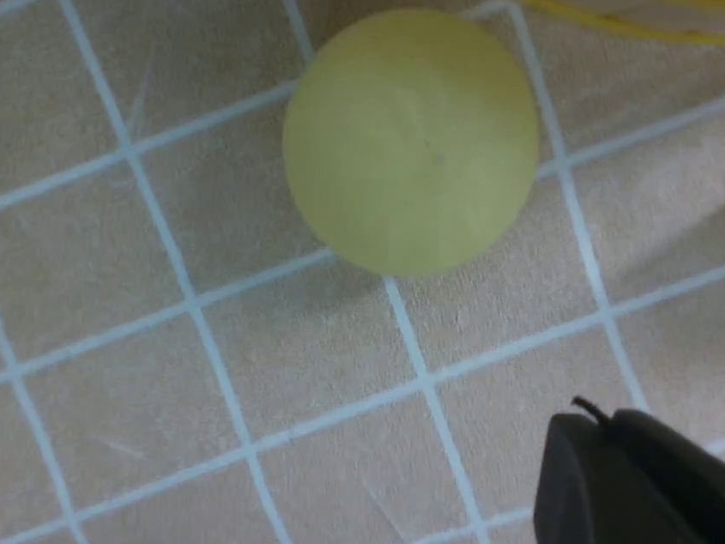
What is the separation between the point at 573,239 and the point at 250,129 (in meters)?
0.085

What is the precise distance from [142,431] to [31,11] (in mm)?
107

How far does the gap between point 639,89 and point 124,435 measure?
0.155 meters

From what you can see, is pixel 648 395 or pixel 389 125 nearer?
pixel 389 125

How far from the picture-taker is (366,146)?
156mm

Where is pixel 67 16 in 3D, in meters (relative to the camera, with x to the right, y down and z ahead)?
(-0.070, -0.060, 0.179)

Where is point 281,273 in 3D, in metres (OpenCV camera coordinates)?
(-0.020, 0.000, 0.194)

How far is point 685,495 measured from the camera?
0.317 feet

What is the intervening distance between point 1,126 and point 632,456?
0.514 feet

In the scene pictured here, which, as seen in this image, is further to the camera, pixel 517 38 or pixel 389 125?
pixel 517 38

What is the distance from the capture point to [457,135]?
15.6 centimetres

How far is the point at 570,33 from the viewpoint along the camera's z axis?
18.9cm

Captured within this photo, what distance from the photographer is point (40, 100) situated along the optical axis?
18.2 centimetres

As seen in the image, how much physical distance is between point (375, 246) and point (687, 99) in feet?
0.294

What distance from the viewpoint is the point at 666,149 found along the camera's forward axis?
0.644 ft

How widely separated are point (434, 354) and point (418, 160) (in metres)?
0.063

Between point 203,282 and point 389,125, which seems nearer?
point 389,125

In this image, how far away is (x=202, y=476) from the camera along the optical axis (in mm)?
202

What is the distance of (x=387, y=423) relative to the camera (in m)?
0.203

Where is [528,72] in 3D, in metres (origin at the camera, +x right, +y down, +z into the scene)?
(0.039, -0.048, 0.190)

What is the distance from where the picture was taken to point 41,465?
19.8cm
